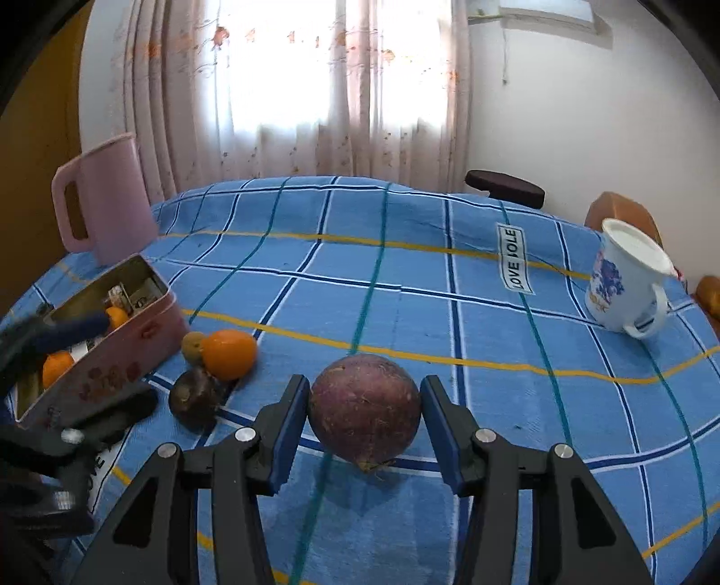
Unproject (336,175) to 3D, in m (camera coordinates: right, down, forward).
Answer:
(-0.138, -0.688, 1.290)

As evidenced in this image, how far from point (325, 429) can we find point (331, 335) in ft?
0.369

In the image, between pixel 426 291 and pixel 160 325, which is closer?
pixel 160 325

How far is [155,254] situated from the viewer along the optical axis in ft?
1.083

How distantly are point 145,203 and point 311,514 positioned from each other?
524 millimetres

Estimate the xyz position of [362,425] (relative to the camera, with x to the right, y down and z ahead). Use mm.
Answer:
(0, 42, 95)

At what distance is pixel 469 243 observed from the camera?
293 millimetres

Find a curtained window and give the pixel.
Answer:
(314, 90)

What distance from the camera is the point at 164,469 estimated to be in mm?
53

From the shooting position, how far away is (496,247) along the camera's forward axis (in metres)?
0.285

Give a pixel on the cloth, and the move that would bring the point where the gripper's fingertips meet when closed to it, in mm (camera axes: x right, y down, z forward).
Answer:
(300, 322), offset (-52, -26, 88)

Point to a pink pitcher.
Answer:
(107, 198)

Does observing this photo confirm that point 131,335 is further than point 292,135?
No

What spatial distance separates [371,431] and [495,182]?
194.8 cm

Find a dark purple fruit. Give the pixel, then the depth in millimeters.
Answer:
(195, 398), 133 millimeters

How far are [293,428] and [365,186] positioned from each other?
31.9cm

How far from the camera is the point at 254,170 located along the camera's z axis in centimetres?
102.2

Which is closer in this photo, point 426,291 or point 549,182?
point 426,291

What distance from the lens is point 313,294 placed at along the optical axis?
0.812 feet

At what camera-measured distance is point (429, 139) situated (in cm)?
167.2

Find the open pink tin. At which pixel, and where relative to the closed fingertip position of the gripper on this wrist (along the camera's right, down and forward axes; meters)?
(149, 333), offset (-0.165, -0.019, 0.034)

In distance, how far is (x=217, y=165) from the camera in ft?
2.853

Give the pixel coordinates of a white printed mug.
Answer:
(625, 279)
